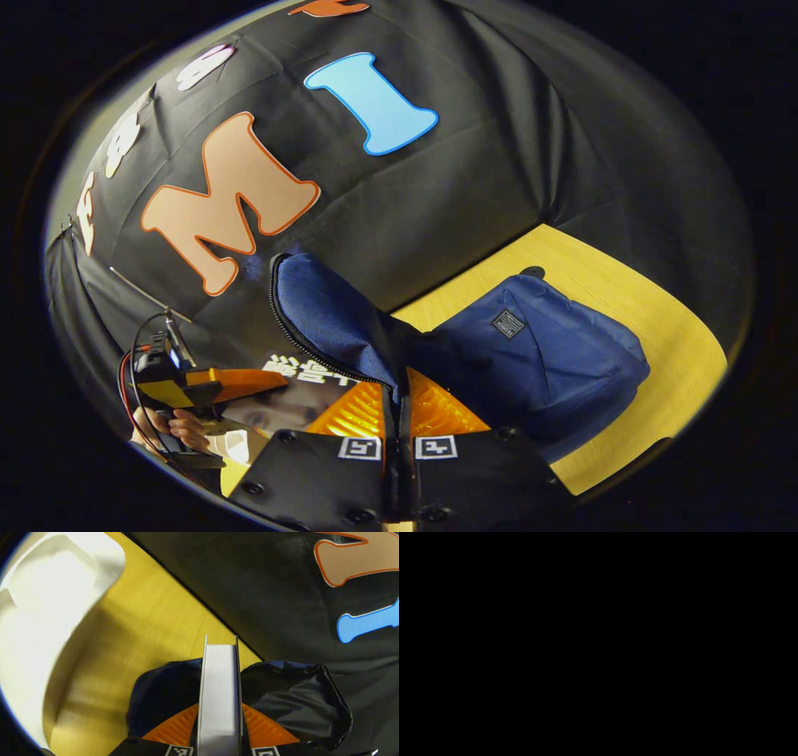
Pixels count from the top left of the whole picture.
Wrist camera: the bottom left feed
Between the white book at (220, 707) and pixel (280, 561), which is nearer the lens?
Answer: The white book at (220, 707).
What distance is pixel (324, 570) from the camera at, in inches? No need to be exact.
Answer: 7 inches.
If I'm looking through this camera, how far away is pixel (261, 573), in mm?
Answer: 262 millimetres.
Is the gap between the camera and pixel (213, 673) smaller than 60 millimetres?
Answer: No.
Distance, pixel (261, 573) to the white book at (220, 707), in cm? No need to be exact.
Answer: 28 centimetres.
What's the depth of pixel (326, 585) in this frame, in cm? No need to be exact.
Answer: 20 centimetres.
